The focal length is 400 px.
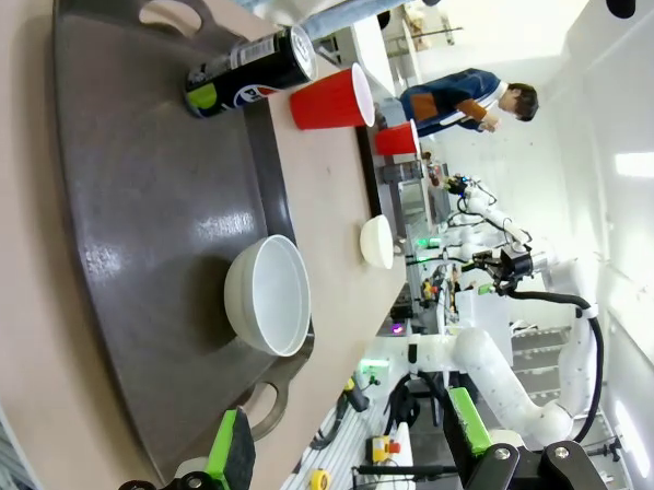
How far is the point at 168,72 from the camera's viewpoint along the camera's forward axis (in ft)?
1.024

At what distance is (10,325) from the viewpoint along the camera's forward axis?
0.163 meters

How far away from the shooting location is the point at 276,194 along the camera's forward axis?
451 millimetres

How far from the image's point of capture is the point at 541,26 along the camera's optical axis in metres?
3.288

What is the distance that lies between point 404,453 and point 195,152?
133.1cm

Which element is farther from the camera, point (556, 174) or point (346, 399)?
point (556, 174)

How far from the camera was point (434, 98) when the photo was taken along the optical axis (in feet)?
7.119

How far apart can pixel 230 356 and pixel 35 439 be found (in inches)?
8.14

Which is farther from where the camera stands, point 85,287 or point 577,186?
point 577,186

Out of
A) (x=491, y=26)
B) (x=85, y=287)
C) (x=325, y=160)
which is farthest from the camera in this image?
(x=491, y=26)

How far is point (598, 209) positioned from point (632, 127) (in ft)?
3.794

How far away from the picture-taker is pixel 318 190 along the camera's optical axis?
25.06 inches

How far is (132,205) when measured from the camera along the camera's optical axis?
265 mm

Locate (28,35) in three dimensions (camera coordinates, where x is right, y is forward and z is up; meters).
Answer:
(-0.192, 0.177, 0.137)

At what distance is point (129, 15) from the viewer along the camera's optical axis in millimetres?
259

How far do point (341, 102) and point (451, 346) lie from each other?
31.57 inches

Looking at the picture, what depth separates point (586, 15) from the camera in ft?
8.655

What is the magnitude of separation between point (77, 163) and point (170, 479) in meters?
0.237

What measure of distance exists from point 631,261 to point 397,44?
322.0cm

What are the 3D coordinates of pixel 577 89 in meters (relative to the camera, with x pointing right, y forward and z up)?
(2.577, 3.303, 1.631)

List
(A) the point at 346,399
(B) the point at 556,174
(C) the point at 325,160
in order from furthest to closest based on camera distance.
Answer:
(B) the point at 556,174 → (A) the point at 346,399 → (C) the point at 325,160

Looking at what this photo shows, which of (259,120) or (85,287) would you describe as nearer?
(85,287)

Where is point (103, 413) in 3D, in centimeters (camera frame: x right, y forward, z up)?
(-14.5, 21.1, -10.8)
